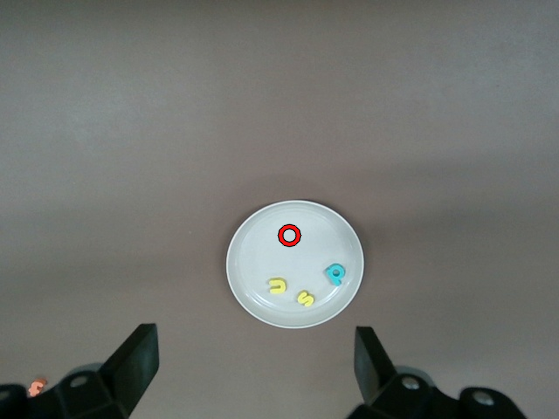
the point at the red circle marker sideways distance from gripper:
1.0 inches right
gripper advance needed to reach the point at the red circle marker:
13.1 inches
